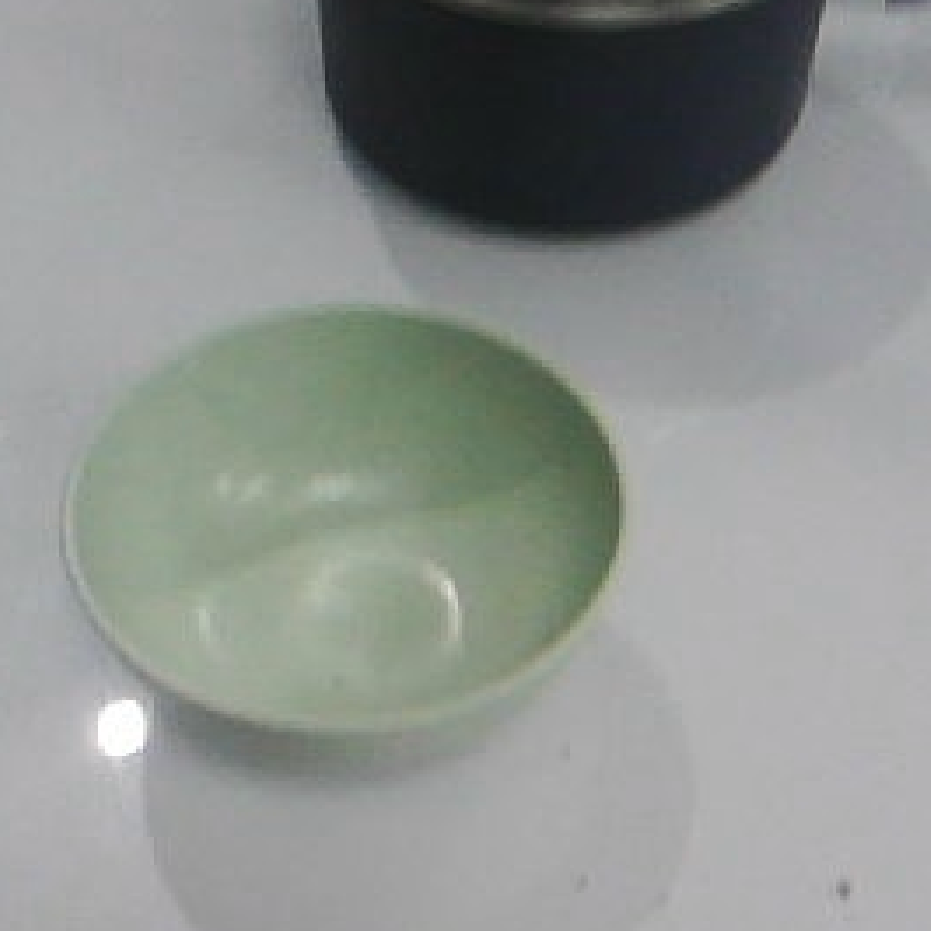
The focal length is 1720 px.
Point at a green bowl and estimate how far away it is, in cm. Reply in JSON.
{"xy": [344, 523], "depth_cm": 48.1}
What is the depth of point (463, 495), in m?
0.472
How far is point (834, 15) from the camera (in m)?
0.613
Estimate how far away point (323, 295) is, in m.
0.531
